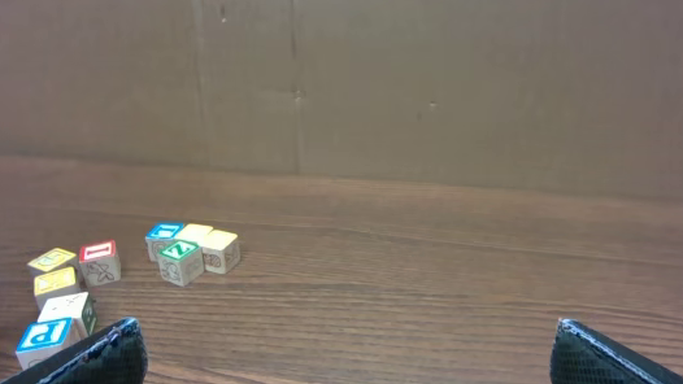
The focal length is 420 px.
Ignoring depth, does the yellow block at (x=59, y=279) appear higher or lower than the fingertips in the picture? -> higher
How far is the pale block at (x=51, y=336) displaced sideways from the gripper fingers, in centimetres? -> 21.5 centimetres left
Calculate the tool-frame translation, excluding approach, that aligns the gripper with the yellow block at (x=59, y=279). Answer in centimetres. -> 25.3 centimetres left, 15.4 centimetres down
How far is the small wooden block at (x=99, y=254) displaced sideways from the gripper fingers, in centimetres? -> 23.6 centimetres left
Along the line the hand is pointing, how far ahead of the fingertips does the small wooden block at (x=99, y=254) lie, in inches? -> 10.3 inches
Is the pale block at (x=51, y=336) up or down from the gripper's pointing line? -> down
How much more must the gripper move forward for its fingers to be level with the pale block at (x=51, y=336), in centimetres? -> 15.7 centimetres
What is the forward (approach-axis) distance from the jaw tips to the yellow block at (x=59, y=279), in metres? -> 0.225 metres
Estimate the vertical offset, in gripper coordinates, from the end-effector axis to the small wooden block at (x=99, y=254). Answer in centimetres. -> 15.3 centimetres down
